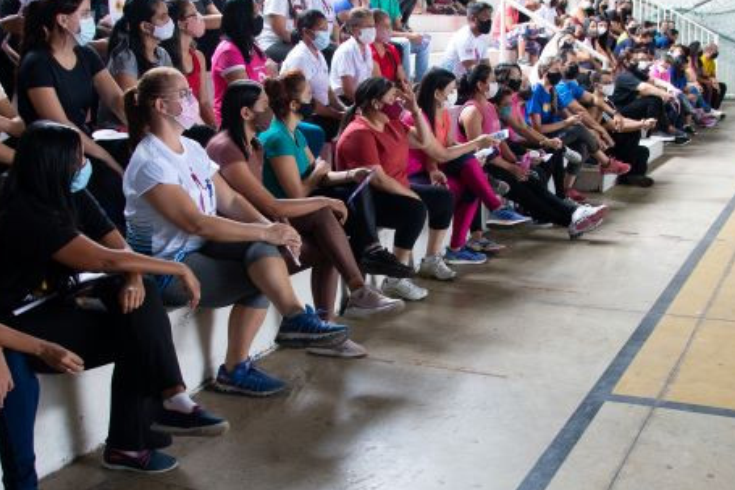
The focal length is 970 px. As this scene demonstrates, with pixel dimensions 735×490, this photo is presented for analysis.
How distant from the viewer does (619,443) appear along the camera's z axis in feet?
11.1

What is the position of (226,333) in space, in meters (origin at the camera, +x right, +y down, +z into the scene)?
(-0.60, 0.38, 4.16)

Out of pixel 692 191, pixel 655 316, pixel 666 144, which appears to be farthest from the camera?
pixel 666 144

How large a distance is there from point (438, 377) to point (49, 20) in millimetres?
2324

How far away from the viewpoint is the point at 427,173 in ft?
19.5

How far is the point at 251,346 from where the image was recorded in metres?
4.27

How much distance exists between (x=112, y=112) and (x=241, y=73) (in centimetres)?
119

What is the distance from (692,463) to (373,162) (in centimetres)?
255

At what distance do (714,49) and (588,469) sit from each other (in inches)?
536

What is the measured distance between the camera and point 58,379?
3.30 meters

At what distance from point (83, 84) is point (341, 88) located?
2587 millimetres

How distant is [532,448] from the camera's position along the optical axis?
3373 mm

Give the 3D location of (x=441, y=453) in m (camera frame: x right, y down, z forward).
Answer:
(0.26, 0.73, 3.35)

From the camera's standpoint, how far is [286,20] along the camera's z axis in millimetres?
7260

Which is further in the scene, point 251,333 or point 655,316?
point 655,316

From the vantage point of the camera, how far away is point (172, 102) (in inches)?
149

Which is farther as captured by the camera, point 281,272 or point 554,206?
point 554,206

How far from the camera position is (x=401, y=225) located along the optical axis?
5.31 meters

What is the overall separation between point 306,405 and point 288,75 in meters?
1.58

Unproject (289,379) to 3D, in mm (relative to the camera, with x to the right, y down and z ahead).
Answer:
(-329, 571, 4111)

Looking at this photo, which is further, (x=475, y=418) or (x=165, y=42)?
(x=165, y=42)

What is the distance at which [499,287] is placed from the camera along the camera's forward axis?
5518mm

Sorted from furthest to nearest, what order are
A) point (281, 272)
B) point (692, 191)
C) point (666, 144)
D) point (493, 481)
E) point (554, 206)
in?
point (666, 144) > point (692, 191) > point (554, 206) > point (281, 272) > point (493, 481)
